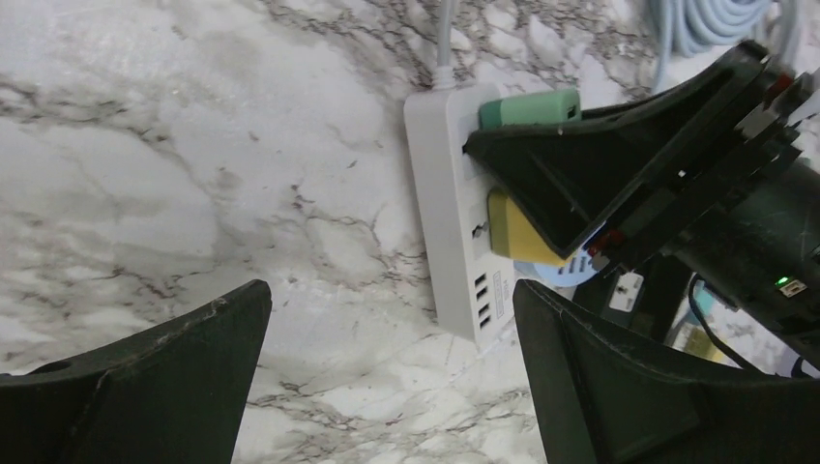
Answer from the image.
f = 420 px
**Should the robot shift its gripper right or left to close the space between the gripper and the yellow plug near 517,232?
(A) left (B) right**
(B)

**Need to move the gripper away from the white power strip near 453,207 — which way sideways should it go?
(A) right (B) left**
(B)

